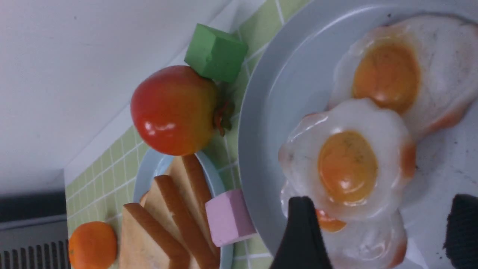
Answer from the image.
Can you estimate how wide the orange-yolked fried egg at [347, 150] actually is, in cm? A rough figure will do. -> Just about 8 centimetres.
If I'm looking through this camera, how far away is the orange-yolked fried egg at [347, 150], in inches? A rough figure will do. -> I'd estimate 7 inches.
